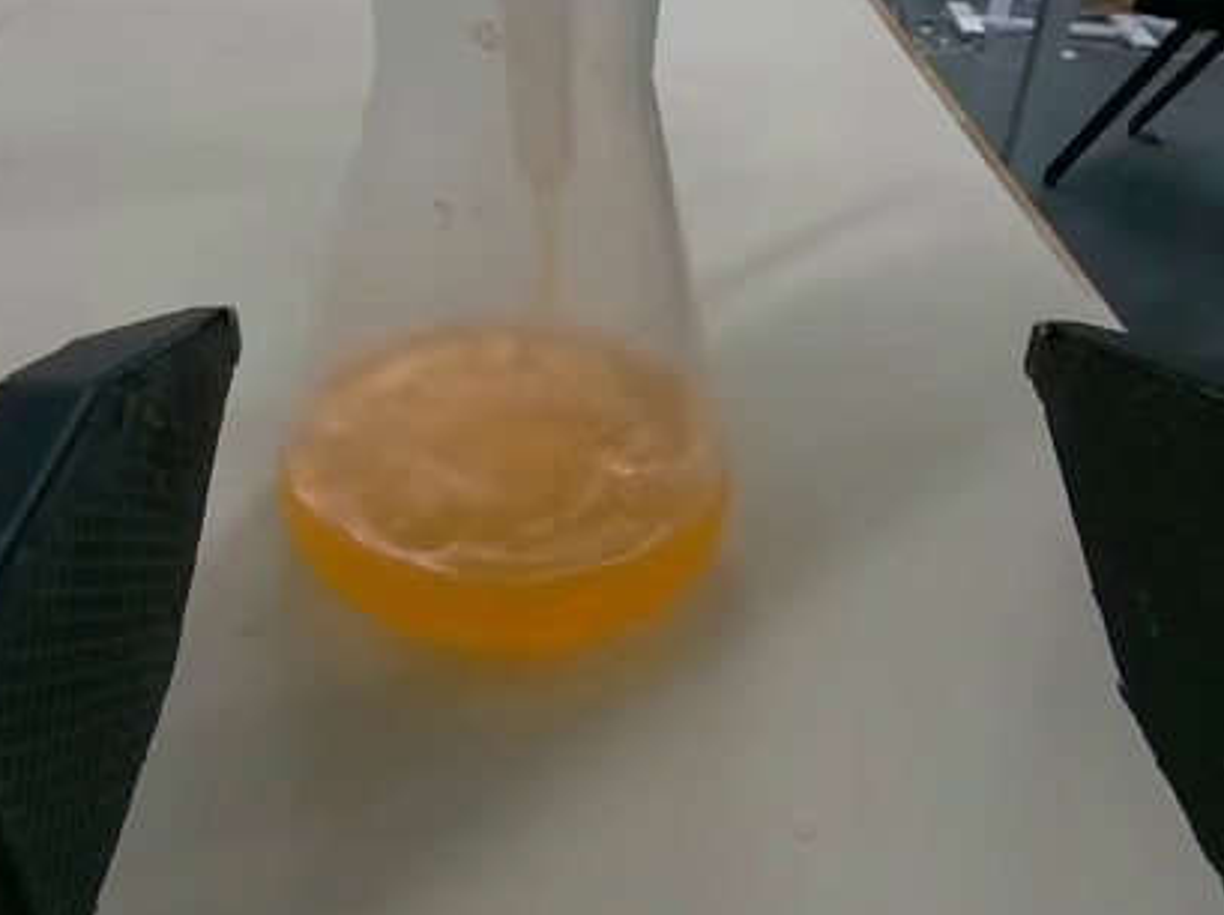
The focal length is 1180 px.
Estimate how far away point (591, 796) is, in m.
0.18
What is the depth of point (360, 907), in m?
0.16
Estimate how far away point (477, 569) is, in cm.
20.1
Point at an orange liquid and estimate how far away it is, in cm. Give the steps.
Location: (543, 518)
Opposite edges: (282, 490), (728, 490)
Size in the image = 728 − 282 = 446 px
Actual size ≈ 8.3 cm
Depth = focal length × actual size ÷ size in the image = 1180 × 8.3 ÷ 446 = 22.0 cm
